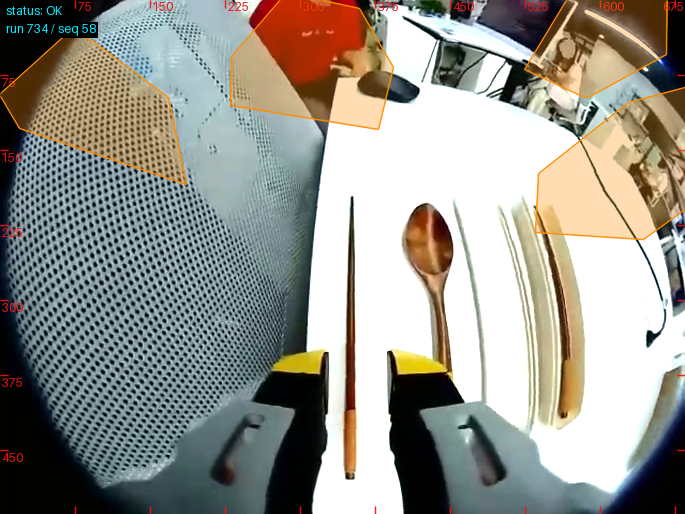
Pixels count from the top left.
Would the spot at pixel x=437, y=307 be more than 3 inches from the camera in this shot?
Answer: Yes.
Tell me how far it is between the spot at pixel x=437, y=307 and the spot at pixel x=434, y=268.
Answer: About 1.1 inches.
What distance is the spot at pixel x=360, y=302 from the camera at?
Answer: About 6.4 inches.
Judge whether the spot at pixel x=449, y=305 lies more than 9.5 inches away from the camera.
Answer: No.
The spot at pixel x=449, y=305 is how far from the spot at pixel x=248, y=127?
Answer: About 7.9 inches.
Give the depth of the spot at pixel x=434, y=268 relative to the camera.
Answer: About 6.3 inches.
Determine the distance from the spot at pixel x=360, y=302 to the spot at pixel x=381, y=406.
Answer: About 3.1 inches.
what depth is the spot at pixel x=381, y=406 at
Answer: About 5.2 inches.
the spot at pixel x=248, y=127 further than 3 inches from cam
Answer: Yes.
